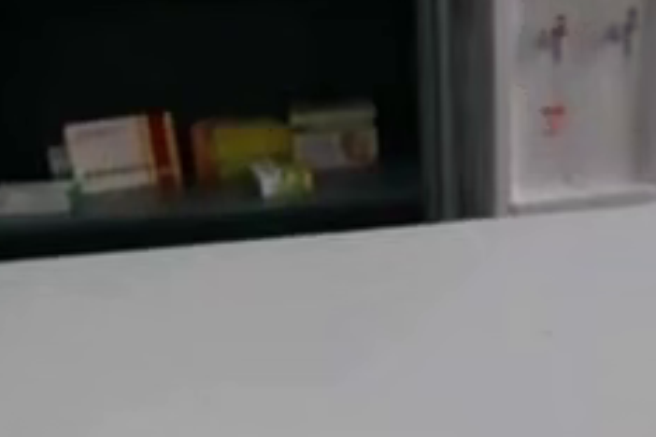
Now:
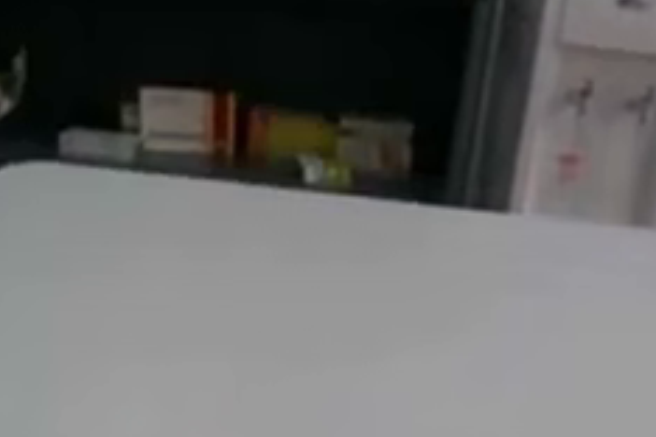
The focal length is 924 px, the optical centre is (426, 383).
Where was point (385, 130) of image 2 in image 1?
[343, 118]
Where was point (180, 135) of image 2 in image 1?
[119, 170]
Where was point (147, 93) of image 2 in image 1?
[72, 131]
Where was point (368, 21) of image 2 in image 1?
[300, 0]
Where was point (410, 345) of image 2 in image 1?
out of view
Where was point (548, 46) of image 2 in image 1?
out of view
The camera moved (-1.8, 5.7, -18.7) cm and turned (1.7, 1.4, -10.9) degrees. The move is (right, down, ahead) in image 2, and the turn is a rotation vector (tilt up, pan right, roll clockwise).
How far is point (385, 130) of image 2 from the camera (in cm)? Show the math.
Match in image 1: (343, 118)
Lens distortion: small
With the camera's turn undone = (343, 118) rotated by (-1.7, -1.4, 10.9) degrees = (370, 134)
Parallax in x = 370 - 385 = -15 px
Pixels from centre = 370 - 426 = -56 px
Depth = (focal length * move right - pixels from centre * move ahead) / parallax = (924 * (-1.8) - (-56) * (-18.7)) / (-15) = (-1663.2 - 1047.2) / (-15) = -2710.4 / (-15) = 180.7 cm
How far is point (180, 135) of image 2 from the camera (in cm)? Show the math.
Match in image 1: (119, 170)
Lens distortion: small
With the camera's turn undone = (119, 170) rotated by (-1.7, -1.4, 10.9) degrees = (140, 141)
Parallax in x = 140 - 180 = -40 px
Pixels from centre = 140 - 426 = -286 px
Depth = (focal length * move right - pixels from centre * move ahead) / parallax = (924 * (-1.8) - (-286) * (-18.7)) / (-40) = (-1663.2 - 5348.2) / (-40) = -7011.4 / (-40) = 175.3 cm
